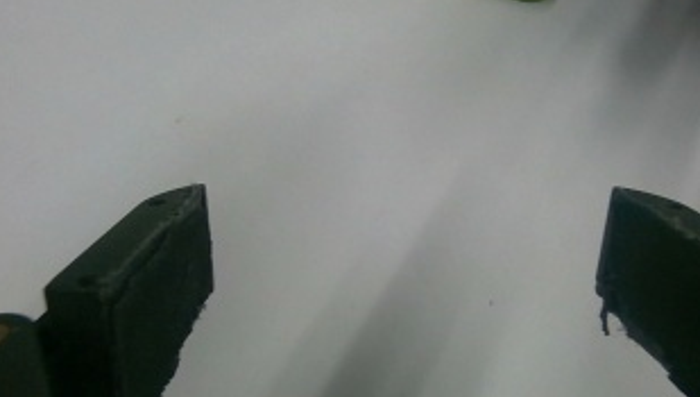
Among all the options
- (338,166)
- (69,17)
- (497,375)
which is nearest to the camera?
(497,375)

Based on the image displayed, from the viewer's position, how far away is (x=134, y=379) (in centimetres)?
6.8

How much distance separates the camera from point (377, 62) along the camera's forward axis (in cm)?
20.2

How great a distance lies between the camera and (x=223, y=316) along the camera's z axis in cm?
14.7

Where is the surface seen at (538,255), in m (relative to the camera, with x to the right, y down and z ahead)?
(0.065, 0.019, 0.168)

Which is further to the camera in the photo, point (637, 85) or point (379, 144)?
point (637, 85)

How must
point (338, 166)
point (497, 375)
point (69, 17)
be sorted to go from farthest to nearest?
point (69, 17)
point (338, 166)
point (497, 375)

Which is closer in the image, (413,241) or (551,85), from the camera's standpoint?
(413,241)

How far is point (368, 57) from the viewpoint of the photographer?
0.203m

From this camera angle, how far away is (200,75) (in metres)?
0.189

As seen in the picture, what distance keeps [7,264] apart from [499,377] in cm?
15.0

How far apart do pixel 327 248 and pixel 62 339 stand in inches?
3.99

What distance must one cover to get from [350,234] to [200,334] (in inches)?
2.15

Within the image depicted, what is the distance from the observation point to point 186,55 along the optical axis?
193mm

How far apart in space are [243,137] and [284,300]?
0.062 m

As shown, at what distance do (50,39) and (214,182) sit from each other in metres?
0.093

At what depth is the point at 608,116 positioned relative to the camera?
0.202 m

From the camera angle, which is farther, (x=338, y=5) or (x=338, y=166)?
(x=338, y=5)

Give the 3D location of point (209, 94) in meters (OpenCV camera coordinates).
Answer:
(-0.053, -0.039, 0.185)

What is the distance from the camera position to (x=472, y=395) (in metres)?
0.143

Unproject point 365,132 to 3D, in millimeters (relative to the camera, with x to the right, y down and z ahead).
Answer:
(6, -25, 184)

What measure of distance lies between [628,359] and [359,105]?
126 millimetres

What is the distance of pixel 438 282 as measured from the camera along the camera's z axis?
0.521ft
